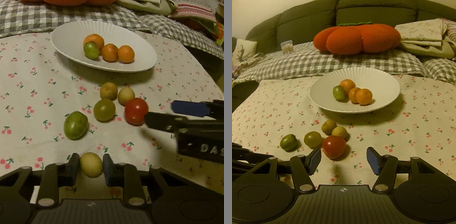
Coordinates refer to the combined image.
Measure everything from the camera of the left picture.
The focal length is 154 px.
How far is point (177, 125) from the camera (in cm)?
12.7
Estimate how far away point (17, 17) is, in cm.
29.1
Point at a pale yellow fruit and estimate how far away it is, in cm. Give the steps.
Location: (90, 164)
Edge pixels: (90, 152), (92, 178)
Apparent size = √((92 - 90)² + (178 - 152)²) = 26 px
Real size ≈ 2.6 cm
Depth = focal length × real size / apparent size = 154 × 2.6 / 26 = 15.4 cm
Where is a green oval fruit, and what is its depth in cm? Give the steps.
Location: (76, 125)
Edge pixels: (67, 137), (84, 114)
Apparent size = √((84 - 67)² + (137 - 114)²) = 29 px
Real size ≈ 3.4 cm
Depth = focal length × real size / apparent size = 154 × 3.4 / 29 = 18.1 cm
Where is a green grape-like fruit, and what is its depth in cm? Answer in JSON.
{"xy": [104, 110], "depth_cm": 19.8}
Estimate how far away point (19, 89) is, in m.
0.22
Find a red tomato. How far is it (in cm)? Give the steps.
Location: (136, 111)
Edge pixels: (136, 97), (136, 125)
Apparent size = 125 - 97 = 28 px
Real size ≈ 3.8 cm
Depth = focal length × real size / apparent size = 154 × 3.8 / 28 = 20.9 cm
